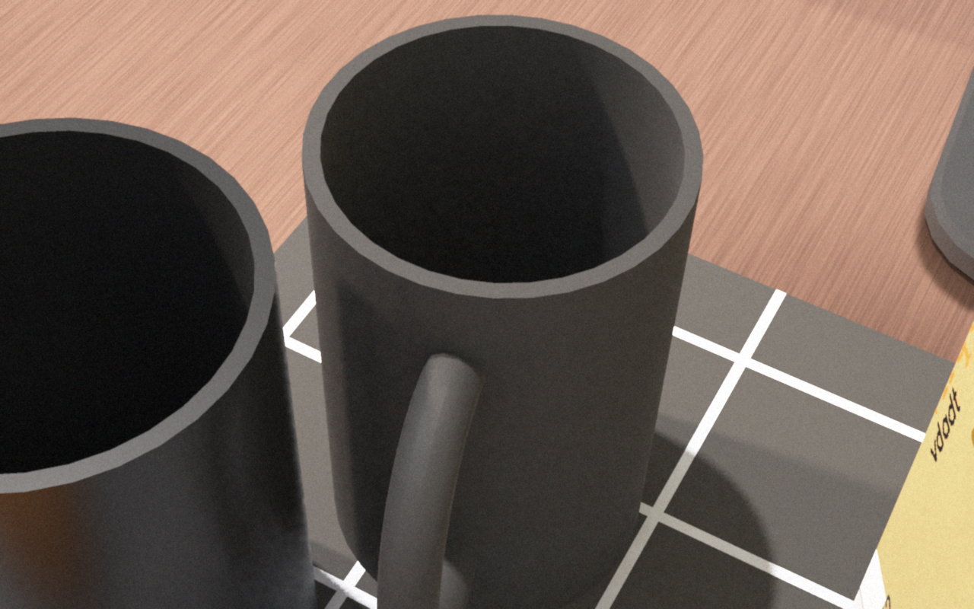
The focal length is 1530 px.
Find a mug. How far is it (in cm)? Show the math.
Pixel: (539, 362)
Edges: (316, 311), (676, 311)
Span in the image = 676 − 316 = 360 px
Real span ≈ 6.2 cm
Depth = focal length × real span / span in the image = 1530 × 6.2 / 360 = 26.4 cm
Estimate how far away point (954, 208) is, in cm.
37.4
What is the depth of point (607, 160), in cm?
28.6
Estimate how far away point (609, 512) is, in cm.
29.5
